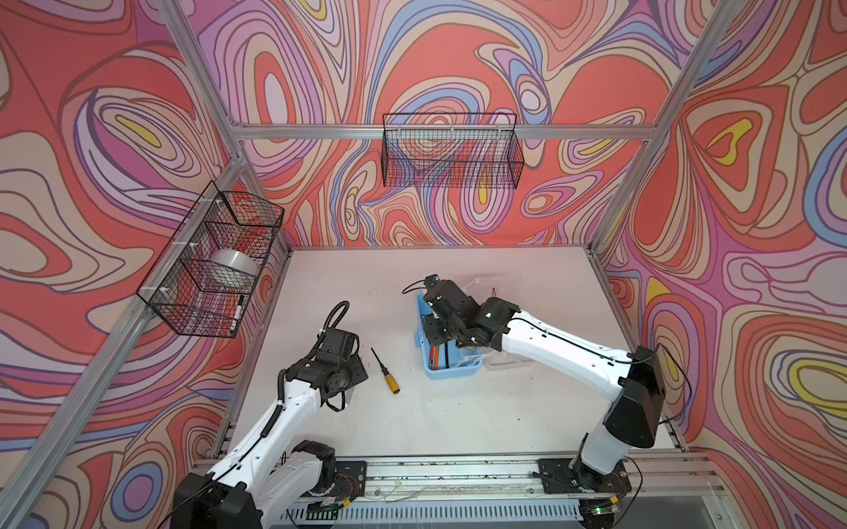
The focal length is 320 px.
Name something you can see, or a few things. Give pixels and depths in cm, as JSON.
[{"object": "yellow handled screwdriver", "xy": [393, 385], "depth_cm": 88.1}]
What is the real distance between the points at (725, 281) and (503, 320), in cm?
57.6
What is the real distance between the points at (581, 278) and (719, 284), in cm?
42.8
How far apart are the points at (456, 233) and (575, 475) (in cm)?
83.3
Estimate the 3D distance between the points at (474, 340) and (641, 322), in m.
0.765
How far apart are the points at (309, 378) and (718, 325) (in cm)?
89.0
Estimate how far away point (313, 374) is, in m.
0.573
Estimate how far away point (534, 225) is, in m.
1.219
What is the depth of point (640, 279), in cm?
101.5
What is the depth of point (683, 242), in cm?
84.5
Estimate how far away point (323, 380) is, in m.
0.568
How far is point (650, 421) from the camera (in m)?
0.426
